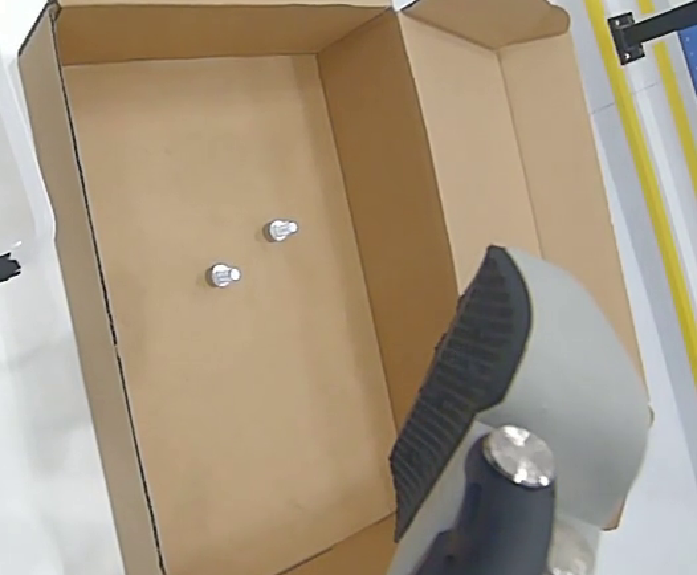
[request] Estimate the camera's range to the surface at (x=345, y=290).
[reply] About 43.5 cm
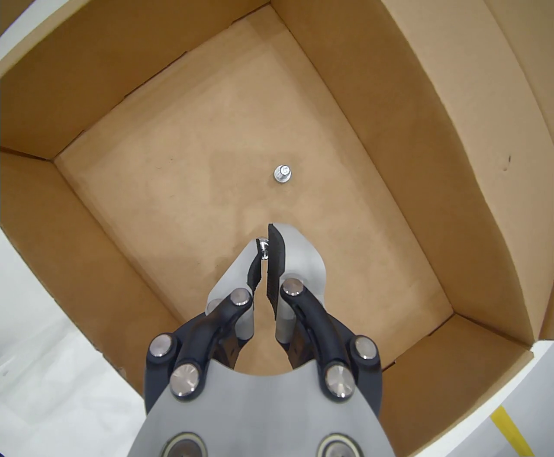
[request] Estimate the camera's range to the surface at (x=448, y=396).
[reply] About 14.0 cm
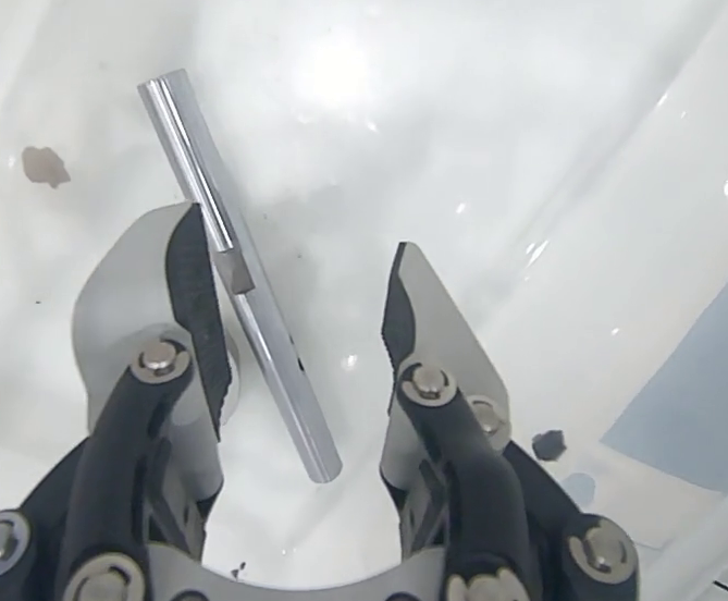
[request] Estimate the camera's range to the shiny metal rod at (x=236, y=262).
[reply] About 16.2 cm
